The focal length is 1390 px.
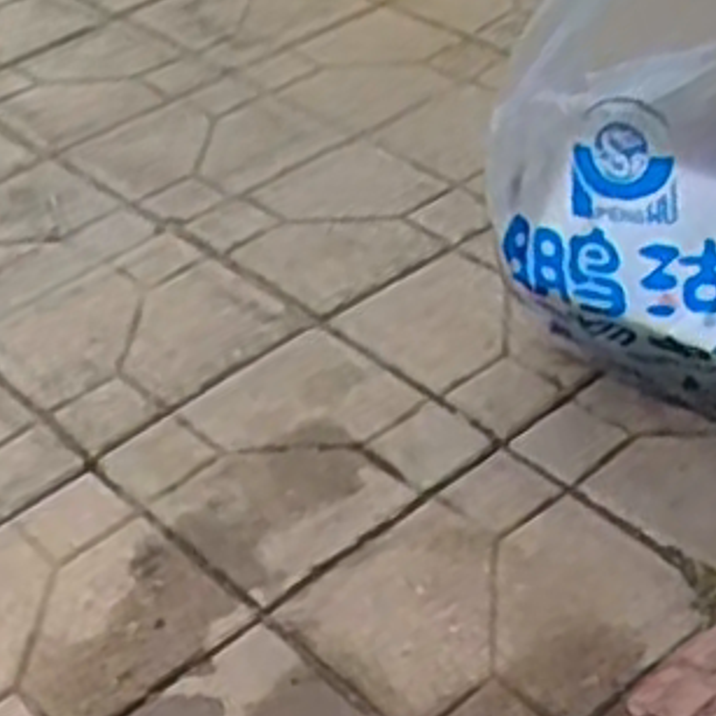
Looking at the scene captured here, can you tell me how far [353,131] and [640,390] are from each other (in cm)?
54.3

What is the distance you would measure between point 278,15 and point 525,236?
84.2 cm

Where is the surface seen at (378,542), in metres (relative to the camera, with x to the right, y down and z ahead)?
(0.015, 0.134, 1.008)

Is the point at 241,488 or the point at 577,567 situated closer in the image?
the point at 577,567

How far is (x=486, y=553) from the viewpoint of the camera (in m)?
0.990

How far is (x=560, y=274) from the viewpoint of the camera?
100.3 centimetres

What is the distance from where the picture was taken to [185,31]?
5.719ft

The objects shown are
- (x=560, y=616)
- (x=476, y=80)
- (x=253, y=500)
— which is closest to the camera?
(x=560, y=616)

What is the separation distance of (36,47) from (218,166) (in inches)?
16.78

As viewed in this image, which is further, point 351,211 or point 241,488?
point 351,211

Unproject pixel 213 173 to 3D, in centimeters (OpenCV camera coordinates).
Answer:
(-14.7, -18.7, 146.0)

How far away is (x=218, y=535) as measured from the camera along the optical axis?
1039 millimetres

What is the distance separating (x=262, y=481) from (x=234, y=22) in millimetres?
841

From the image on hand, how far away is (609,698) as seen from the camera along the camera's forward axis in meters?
0.879

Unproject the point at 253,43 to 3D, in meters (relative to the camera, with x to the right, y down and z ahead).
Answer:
(-0.123, -0.370, 1.701)

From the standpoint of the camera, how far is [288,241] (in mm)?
1338

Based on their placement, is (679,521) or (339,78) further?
(339,78)

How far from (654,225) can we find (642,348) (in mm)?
120

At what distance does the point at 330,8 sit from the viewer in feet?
5.849

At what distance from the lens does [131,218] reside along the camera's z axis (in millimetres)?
1402

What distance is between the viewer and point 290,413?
1135 mm

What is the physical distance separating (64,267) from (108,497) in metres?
0.336

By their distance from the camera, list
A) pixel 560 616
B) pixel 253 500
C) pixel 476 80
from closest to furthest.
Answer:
pixel 560 616
pixel 253 500
pixel 476 80
